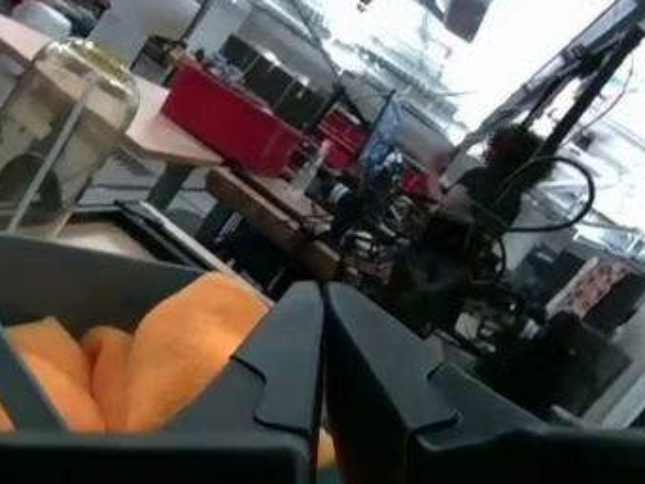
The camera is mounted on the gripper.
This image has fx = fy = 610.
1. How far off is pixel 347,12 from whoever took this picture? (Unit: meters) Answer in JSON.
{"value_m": 5.30}
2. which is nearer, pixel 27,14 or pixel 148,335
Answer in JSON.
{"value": "pixel 148,335"}
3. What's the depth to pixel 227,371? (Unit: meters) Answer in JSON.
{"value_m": 0.07}
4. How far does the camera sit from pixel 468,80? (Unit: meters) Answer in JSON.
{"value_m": 5.26}
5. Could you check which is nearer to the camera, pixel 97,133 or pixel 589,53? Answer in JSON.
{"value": "pixel 97,133"}
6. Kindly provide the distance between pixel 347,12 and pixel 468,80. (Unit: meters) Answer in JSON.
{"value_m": 1.20}
